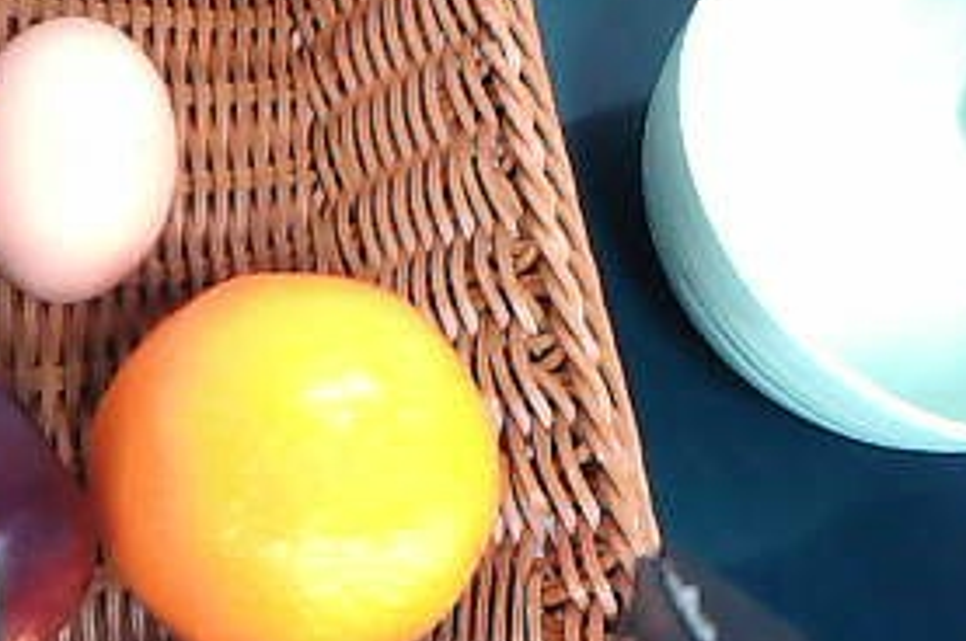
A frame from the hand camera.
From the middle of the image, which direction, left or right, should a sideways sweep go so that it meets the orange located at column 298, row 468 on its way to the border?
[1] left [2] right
[1]
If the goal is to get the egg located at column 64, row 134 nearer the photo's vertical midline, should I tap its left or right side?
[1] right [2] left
[2]
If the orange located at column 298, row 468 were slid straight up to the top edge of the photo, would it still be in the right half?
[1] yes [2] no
[2]
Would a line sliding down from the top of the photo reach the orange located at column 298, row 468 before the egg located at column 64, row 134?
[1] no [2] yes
[1]
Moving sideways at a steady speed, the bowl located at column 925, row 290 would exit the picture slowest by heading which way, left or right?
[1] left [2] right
[1]
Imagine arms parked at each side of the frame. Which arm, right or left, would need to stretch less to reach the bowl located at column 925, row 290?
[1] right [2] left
[1]
